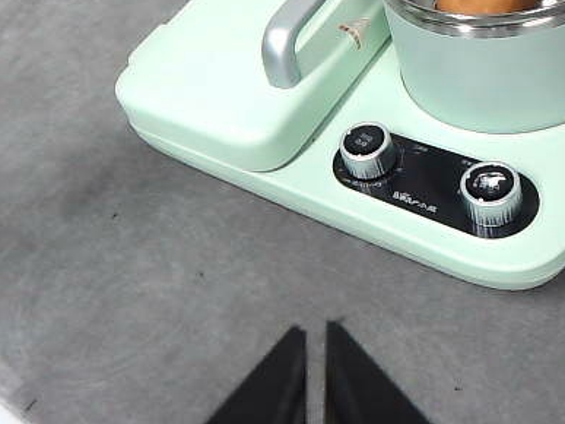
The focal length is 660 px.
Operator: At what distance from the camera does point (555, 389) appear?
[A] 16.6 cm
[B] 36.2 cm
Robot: B
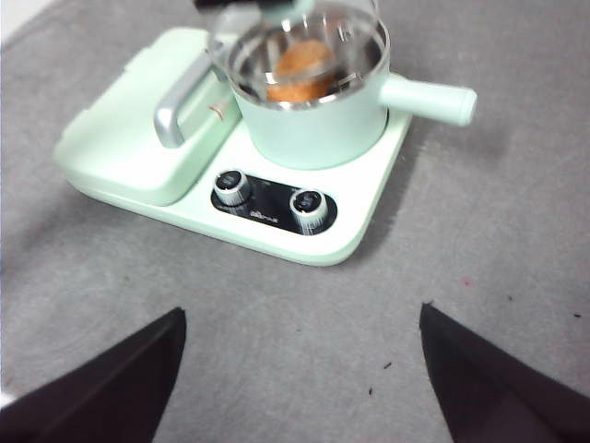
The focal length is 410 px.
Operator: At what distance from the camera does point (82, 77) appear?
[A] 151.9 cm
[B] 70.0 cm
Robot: B
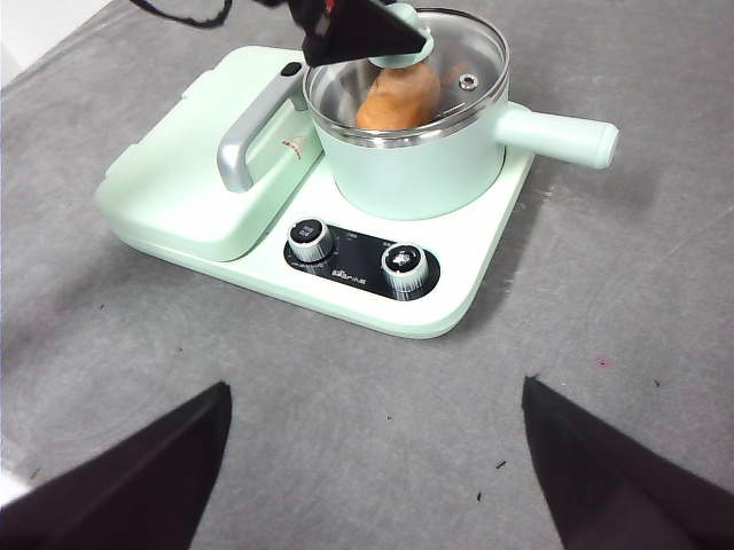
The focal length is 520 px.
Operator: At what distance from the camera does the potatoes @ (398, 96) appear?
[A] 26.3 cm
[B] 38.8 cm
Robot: B
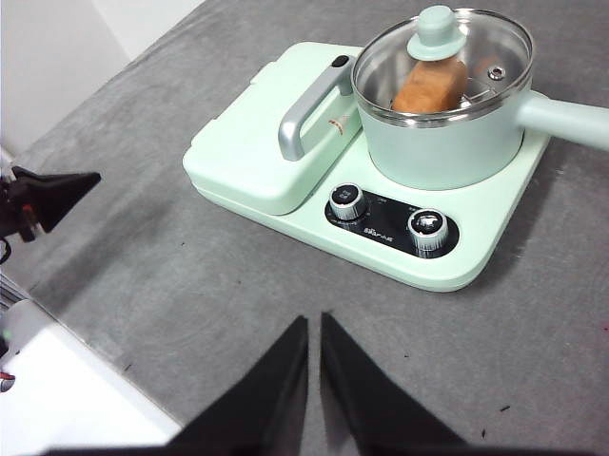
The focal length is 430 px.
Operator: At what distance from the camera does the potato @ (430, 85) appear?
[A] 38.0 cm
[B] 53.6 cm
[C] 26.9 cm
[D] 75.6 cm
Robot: A
